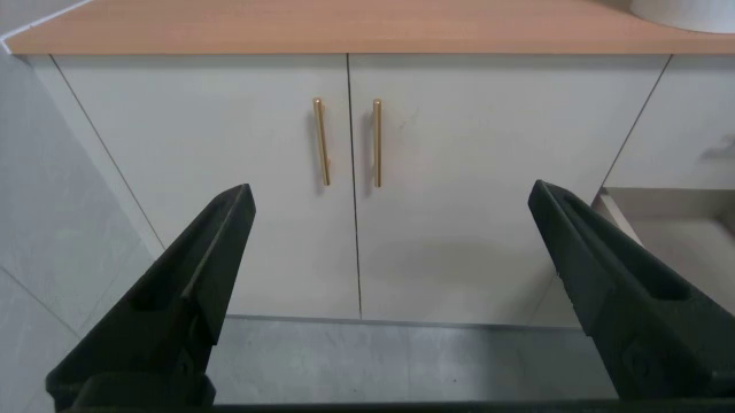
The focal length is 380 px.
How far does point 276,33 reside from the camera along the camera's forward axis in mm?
467

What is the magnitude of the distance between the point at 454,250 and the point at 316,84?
409 mm

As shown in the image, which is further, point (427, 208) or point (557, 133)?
point (427, 208)

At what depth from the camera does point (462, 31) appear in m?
0.471

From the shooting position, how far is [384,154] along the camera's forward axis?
0.567m

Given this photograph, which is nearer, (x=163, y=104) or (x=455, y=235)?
(x=163, y=104)

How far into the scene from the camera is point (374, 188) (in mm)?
616

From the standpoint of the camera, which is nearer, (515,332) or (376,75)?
(376,75)

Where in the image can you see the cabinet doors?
(343, 172)

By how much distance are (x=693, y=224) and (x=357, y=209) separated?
0.709m

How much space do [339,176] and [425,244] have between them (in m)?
0.225

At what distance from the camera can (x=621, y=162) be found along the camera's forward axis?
1.842 feet

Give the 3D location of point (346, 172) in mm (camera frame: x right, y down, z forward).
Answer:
(-29, -60, 595)

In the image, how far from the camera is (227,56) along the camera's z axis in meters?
0.468

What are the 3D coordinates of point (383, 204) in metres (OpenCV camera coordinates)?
(0.031, -0.009, 0.640)

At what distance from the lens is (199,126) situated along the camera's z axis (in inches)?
21.53

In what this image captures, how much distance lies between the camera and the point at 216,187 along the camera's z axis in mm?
628

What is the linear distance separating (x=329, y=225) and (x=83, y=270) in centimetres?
41.0
